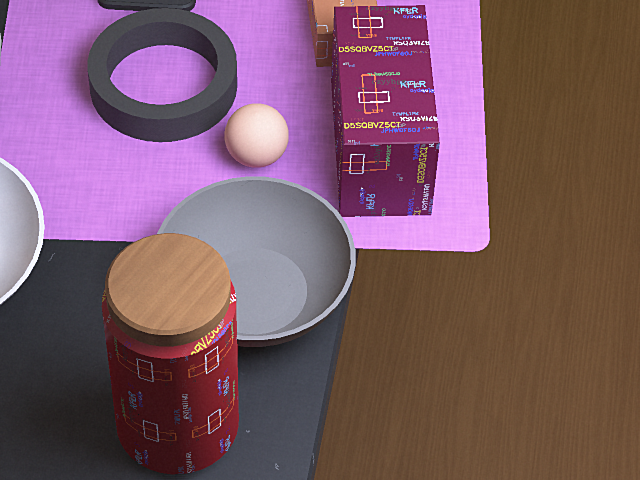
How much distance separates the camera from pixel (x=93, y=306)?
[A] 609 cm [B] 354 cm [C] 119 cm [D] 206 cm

[C] 119 cm

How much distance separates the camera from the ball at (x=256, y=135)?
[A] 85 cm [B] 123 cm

[B] 123 cm

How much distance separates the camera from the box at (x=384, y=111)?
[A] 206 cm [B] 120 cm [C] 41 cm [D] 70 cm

[B] 120 cm

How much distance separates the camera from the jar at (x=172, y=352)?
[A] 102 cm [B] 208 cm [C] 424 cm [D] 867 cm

[A] 102 cm

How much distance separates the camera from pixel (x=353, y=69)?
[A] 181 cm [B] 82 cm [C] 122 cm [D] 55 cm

[C] 122 cm

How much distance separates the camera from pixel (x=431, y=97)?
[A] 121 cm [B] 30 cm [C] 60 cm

[A] 121 cm

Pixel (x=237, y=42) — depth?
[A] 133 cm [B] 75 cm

[A] 133 cm

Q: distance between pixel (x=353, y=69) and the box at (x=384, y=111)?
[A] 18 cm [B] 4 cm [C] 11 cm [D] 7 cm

[B] 4 cm

